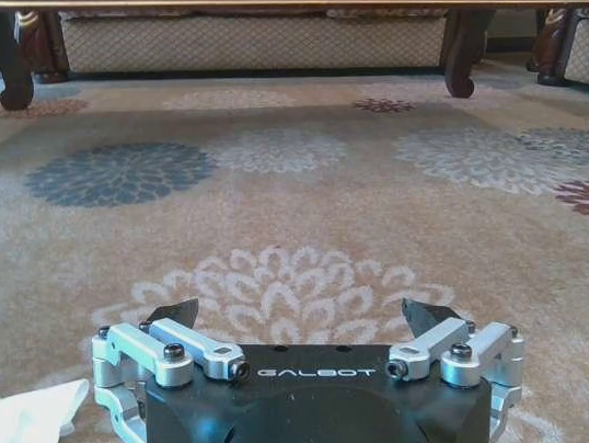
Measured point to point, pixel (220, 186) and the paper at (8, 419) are 52.4 centimetres apart.
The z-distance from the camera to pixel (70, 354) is 41.8 centimetres.
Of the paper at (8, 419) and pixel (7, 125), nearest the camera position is the paper at (8, 419).
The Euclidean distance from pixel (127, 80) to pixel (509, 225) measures 168.4 centimetres.
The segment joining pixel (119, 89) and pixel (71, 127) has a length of 56.6 centimetres.
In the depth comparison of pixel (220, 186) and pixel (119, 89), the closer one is pixel (220, 186).
